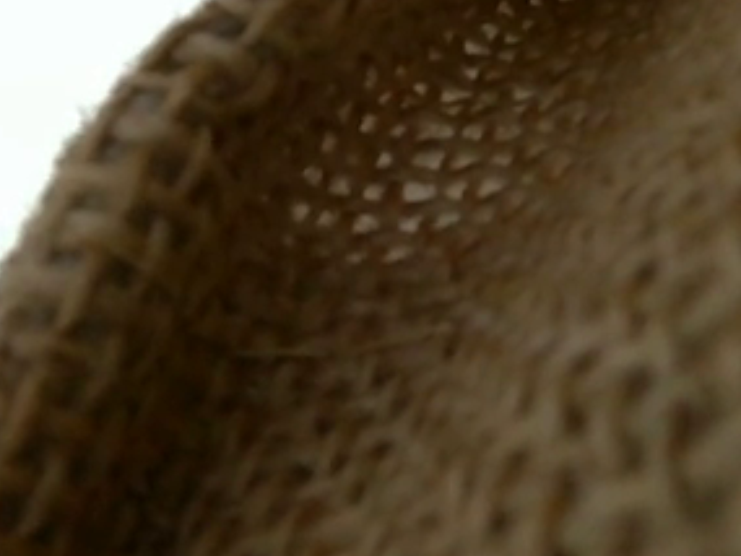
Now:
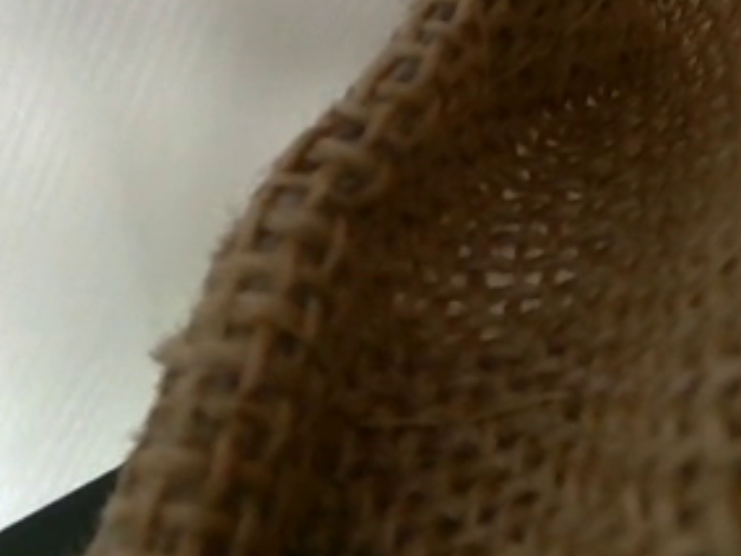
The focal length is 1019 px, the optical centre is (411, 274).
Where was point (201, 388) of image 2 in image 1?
moved
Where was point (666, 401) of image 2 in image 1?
moved
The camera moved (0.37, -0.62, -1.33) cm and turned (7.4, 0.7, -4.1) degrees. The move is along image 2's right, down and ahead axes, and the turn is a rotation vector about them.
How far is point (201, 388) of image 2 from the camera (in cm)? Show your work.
In image 1: it moved, so can't triangulate
Estimated depth ≈ 6.3 cm
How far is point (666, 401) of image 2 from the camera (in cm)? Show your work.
In image 1: it moved, so can't triangulate
Estimated depth ≈ 6.2 cm
